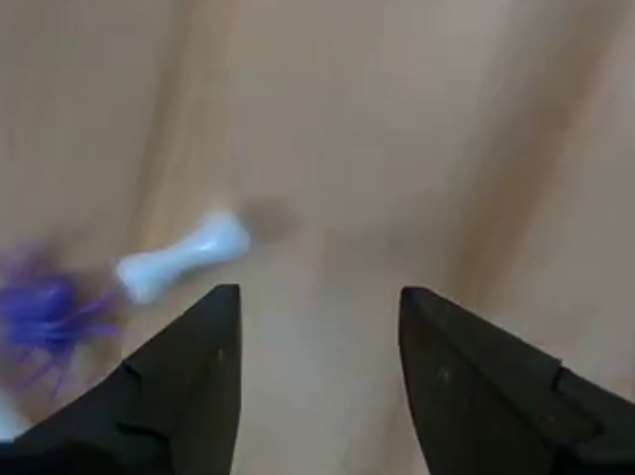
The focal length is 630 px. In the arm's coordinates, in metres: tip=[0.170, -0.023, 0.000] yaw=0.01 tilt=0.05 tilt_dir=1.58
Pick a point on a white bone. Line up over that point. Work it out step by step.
White bone: pixel (184, 253)
Where the gripper would land: (318, 283)
Error right in the image ≈ -0.026 m
Error up in the image ≈ 0.007 m
Image right, in the arm's axes = (cos(yaw), sin(yaw)) = (cos(0.01), sin(0.01)) = (1.000, 0.010)
Image up, in the arm's axes = (-sin(yaw), cos(yaw)) = (-0.010, 1.000)
Move = error right * image right + error up * image up = -0.026 * (1.000, 0.010) + 0.007 * (-0.010, 1.000) = (-0.026, 0.007) m
Target = tip + move = (0.170, -0.023) + (-0.026, 0.007) = (0.144, -0.016) m
Length of the move = sqrt((-0.026)^2 + 0.007^2) = 0.027 m
Lined up to begin with (within 0.02 m)? 0.027 >= 0.02, so no
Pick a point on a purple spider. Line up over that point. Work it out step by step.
Purple spider: pixel (33, 313)
Where the gripper would land: (318, 283)
Error right in the image ≈ -0.056 m
Error up in the image ≈ -0.006 m
Image right, in the arm's axes = (cos(yaw), sin(yaw)) = (cos(0.01), sin(0.01)) = (1.000, 0.010)
Image up, in the arm's axes = (-sin(yaw), cos(yaw)) = (-0.010, 1.000)
Move = error right * image right + error up * image up = -0.056 * (1.000, 0.010) + (-0.006) * (-0.010, 1.000) = (-0.056, -0.007) m
Target = tip + move = (0.170, -0.023) + (-0.056, -0.007) = (0.114, -0.030) m
Length of the move = sqrt((-0.056)^2 + (-0.007)^2) = 0.056 m
Lined up to begin with (within 0.02 m)? 0.056 >= 0.02, so no
